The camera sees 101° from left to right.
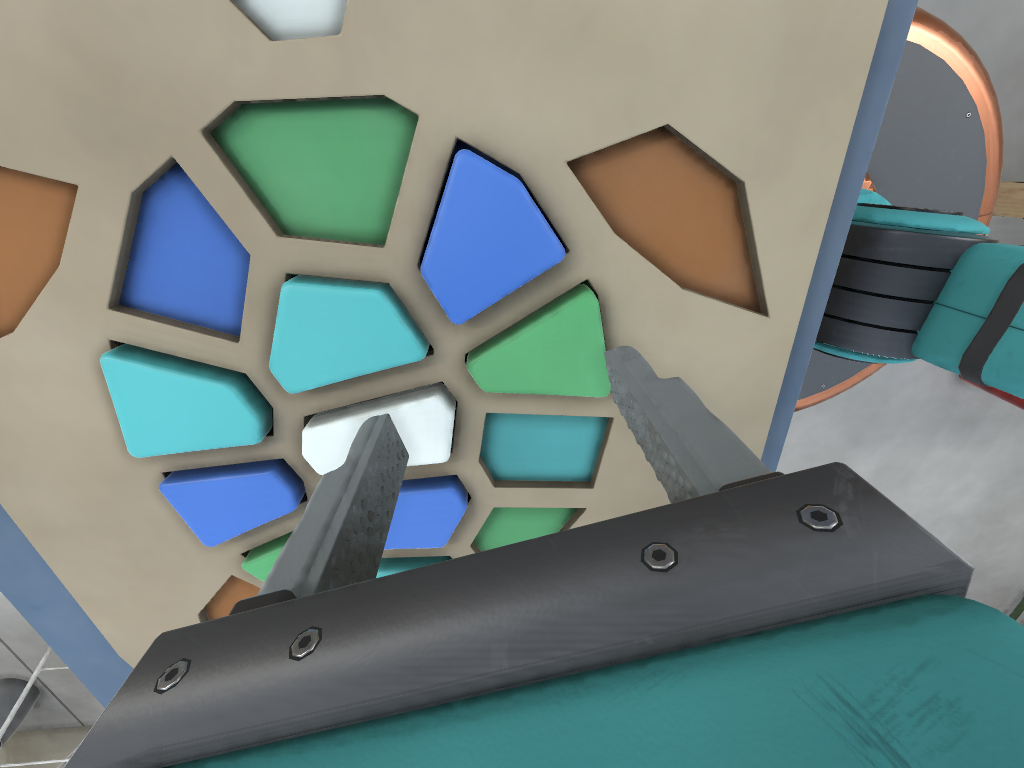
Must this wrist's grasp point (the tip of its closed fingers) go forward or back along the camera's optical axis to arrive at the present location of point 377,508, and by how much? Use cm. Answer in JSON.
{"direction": "back", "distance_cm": 3.2}

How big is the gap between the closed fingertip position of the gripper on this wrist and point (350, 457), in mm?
53

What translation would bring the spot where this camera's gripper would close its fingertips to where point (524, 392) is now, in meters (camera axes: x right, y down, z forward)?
(0.009, -0.004, 0.030)

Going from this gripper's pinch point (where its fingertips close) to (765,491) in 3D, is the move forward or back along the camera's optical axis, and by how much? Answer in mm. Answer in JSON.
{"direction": "back", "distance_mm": 92}

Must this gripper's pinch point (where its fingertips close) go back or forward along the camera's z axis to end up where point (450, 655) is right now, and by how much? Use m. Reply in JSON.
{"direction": "back", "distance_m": 0.100}

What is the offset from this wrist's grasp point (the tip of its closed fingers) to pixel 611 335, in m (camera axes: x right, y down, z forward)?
(0.046, -0.029, 0.029)

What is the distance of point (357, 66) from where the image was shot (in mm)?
134

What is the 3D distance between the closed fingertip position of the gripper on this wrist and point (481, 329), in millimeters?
40

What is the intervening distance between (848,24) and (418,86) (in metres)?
0.140

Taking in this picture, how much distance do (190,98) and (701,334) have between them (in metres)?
0.203

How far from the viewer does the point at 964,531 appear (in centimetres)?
156.3

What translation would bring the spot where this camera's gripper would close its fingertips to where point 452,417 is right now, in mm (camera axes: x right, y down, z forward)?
(-23, 7, 34)

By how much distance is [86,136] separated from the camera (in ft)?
0.455

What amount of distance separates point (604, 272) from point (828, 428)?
1494mm

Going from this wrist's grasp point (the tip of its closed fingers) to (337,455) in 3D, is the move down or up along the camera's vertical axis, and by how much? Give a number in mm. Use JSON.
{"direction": "down", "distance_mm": 25}

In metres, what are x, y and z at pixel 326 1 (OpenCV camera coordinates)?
(-0.058, -0.119, 0.131)

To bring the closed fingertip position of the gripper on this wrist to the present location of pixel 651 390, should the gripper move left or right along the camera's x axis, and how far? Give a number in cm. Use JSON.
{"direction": "right", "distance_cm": 4.1}

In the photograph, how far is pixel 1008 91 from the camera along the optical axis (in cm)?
92.3

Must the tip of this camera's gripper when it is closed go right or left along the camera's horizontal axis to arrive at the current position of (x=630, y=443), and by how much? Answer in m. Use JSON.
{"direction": "right", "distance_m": 0.062}

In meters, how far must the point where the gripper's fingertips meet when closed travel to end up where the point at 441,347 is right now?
0.044
